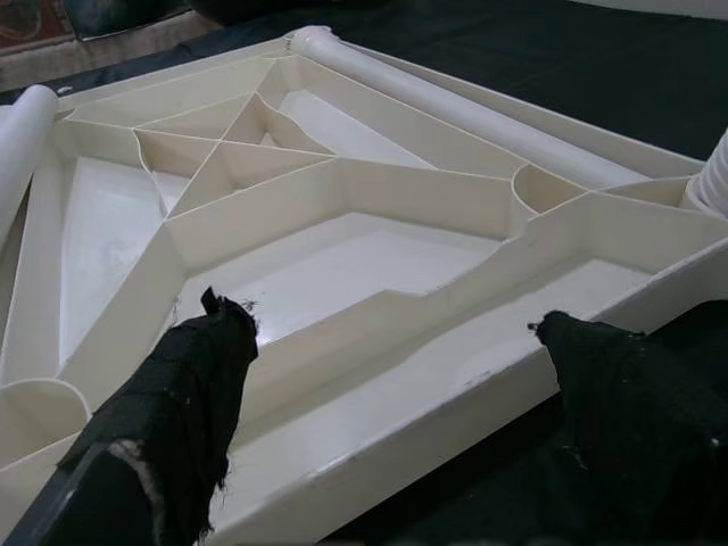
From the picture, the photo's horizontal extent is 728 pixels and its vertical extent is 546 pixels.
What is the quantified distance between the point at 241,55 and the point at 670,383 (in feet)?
1.70

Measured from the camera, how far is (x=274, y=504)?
0.346ft

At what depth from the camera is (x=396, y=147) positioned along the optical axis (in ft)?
1.05

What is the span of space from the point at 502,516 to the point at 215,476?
0.08 meters

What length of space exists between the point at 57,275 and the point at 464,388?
0.23 metres

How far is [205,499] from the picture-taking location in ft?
0.24

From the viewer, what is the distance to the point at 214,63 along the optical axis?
18.83 inches

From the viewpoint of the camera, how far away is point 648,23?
48.7 cm

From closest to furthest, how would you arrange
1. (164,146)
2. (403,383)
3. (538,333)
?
(538,333), (403,383), (164,146)

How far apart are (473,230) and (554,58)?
0.31m

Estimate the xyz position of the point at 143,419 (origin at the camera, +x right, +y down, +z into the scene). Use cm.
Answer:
(-3.0, 1.9, 6.1)

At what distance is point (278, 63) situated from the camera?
0.43 metres

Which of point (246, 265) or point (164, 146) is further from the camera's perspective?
point (164, 146)

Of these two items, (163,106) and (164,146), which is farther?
(163,106)

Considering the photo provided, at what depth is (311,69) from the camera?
0.41m

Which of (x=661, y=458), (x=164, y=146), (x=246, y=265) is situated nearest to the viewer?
(x=661, y=458)

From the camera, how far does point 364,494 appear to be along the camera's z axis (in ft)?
0.40

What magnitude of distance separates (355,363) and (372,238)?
9.2 centimetres

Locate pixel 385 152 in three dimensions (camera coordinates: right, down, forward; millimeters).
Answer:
(11, -81, 315)

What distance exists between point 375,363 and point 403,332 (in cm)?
1.5

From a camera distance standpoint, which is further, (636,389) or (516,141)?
(516,141)

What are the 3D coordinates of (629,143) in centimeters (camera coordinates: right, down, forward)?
(12.0, -6.0, 21.5)

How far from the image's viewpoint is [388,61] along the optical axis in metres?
0.39
